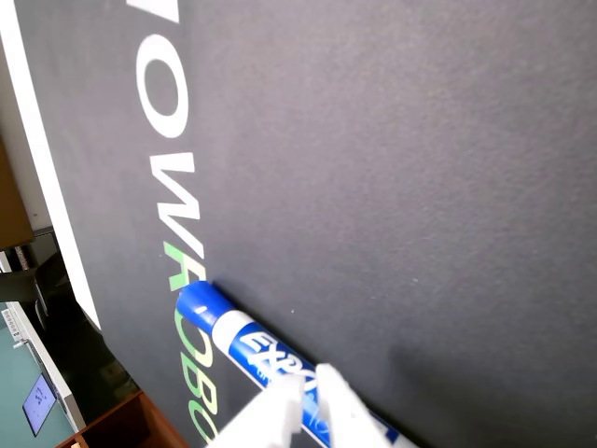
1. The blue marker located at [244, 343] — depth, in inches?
4.9 inches.
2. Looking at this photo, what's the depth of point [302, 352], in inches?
5.0 inches.
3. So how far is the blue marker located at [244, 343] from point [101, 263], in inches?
8.4 inches.
